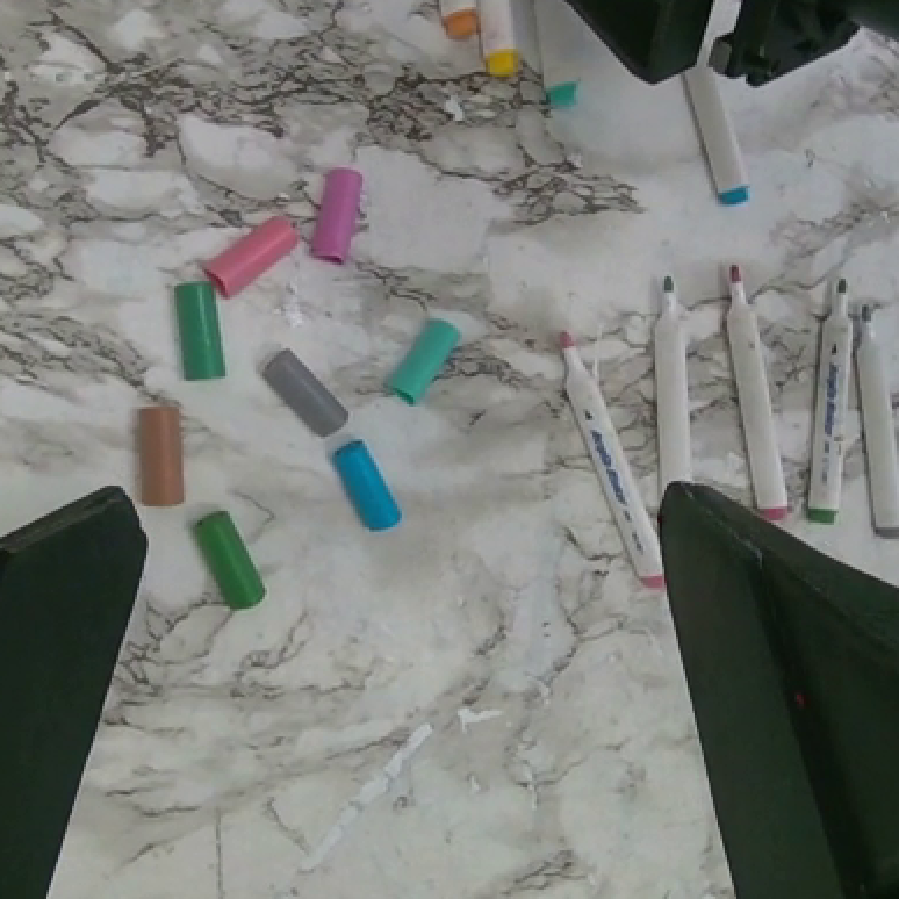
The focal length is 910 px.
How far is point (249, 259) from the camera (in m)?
0.288
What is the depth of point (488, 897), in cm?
34.2
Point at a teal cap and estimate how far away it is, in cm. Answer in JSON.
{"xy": [437, 342], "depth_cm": 32.0}
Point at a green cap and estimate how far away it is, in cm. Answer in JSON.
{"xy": [219, 540], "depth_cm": 28.7}
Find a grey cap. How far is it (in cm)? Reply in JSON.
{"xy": [286, 377], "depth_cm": 29.6}
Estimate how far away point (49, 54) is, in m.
0.269
